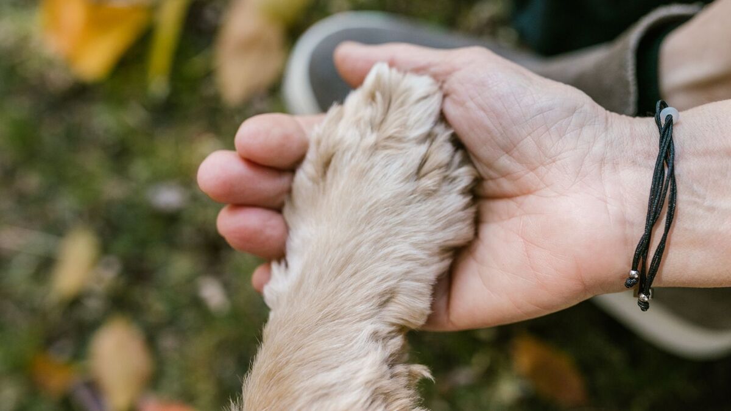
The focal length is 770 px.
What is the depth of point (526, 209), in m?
0.302
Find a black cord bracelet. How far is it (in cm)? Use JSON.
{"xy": [656, 207], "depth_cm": 27.9}
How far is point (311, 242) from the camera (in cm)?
28.9
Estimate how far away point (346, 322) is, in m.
0.276
